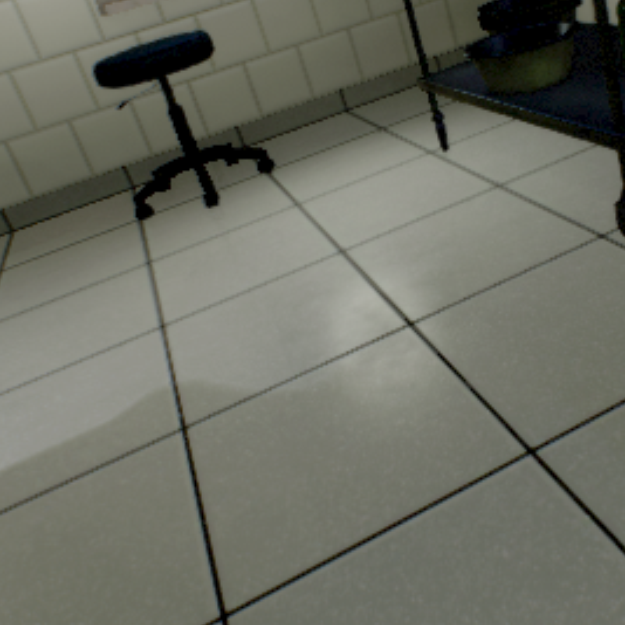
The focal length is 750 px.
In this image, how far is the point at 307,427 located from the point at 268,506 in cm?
19

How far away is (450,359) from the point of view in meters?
1.45

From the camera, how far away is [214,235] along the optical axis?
2.49 m

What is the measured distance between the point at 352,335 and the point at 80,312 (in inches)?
37.9

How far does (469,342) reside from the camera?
4.85 feet

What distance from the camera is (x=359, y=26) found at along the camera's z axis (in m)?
3.29

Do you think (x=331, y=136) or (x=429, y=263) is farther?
(x=331, y=136)

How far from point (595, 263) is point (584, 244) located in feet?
0.32

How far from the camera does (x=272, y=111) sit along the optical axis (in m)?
3.35

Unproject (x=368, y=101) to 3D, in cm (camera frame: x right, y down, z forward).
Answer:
(27, -100, 342)

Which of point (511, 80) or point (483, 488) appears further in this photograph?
point (511, 80)

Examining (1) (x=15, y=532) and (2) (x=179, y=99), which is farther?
(2) (x=179, y=99)

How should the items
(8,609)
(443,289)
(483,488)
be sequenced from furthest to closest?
(443,289) → (8,609) → (483,488)

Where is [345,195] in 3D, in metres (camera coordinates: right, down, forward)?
(0.12, -0.39, 2.44)

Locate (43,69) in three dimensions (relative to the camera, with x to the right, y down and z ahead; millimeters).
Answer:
(-1051, -986, 3067)

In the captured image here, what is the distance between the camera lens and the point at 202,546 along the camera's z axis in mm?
1260

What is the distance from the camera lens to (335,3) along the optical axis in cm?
322

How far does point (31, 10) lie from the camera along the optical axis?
9.75 ft

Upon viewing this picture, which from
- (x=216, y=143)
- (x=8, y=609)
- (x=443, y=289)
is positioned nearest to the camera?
(x=8, y=609)

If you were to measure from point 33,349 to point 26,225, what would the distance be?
4.26ft

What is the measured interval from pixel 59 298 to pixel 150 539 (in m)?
1.28

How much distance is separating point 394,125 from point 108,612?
2224 mm

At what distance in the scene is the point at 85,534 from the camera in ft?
4.56
